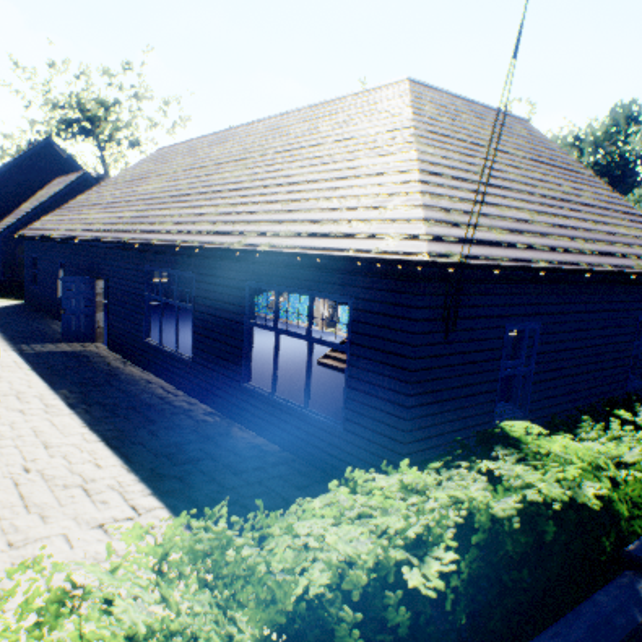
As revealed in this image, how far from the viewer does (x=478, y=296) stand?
25.2ft

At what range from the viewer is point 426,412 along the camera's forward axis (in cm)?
731

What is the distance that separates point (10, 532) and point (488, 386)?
685cm

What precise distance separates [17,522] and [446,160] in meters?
8.90

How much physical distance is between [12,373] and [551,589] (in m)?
12.6

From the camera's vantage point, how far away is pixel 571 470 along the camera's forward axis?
4.50 m

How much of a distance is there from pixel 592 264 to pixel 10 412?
11.1 meters

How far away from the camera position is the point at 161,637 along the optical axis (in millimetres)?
2144

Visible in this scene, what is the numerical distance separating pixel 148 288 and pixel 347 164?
21.2 feet

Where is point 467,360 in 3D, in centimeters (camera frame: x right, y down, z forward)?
(208, 57, 775)

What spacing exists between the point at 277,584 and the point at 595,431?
4853 mm

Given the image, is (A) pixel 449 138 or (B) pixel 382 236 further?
(A) pixel 449 138

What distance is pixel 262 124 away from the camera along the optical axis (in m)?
17.3

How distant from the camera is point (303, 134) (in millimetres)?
13830

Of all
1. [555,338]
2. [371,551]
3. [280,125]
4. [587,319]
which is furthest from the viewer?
[280,125]

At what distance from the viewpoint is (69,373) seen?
509 inches

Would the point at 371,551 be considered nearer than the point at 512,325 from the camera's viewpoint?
Yes

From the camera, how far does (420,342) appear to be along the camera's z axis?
22.9 feet

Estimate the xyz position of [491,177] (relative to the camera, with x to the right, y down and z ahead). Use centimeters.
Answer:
(320, -271, 1037)

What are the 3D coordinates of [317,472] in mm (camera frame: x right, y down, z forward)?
(-76, 2434, 8342)

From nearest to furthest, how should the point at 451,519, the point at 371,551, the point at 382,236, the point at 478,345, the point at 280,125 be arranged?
the point at 371,551
the point at 451,519
the point at 382,236
the point at 478,345
the point at 280,125

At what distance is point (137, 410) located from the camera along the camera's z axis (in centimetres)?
1051

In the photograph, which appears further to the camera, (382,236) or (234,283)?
(234,283)
